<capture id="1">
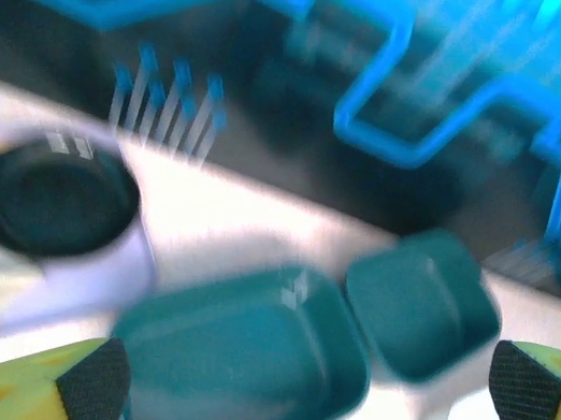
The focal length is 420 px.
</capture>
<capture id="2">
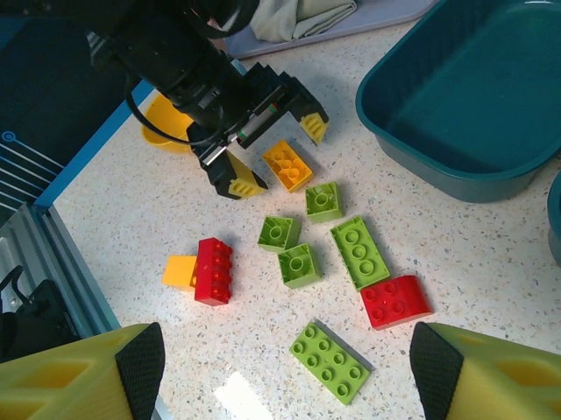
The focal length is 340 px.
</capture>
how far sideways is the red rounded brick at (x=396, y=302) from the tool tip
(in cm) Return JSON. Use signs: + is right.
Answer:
{"right_cm": 8.6}
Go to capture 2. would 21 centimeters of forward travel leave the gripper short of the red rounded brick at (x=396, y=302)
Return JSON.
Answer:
{"value": false}
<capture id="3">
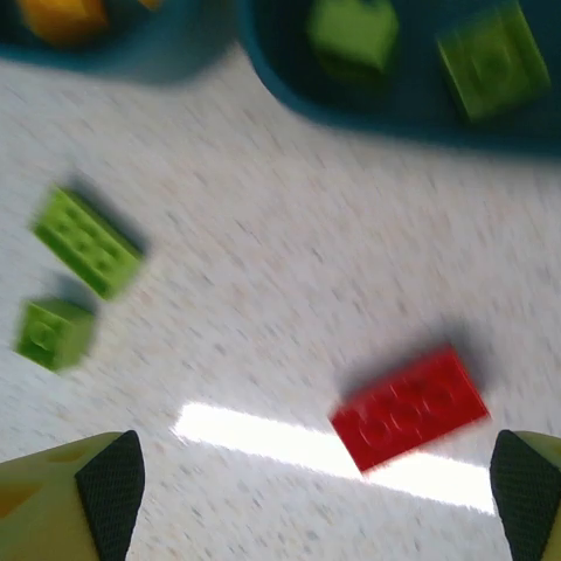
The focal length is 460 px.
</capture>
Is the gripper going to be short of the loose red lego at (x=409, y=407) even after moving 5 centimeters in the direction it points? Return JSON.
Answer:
{"value": true}
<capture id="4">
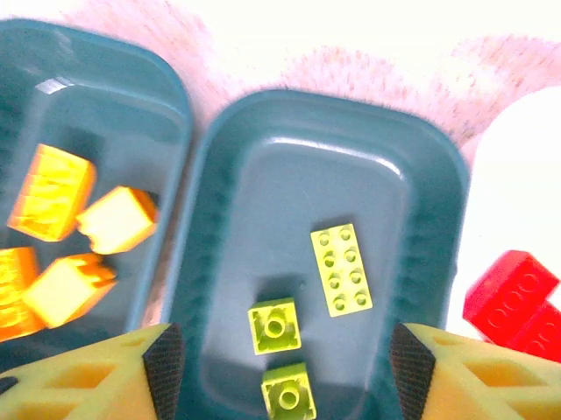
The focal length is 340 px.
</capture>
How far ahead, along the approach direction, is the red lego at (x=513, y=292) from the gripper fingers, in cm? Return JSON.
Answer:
{"value_cm": 11.7}
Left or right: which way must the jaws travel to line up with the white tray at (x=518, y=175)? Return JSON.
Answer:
{"value": "right"}
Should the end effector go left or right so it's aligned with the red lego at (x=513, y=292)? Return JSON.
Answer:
{"value": "right"}
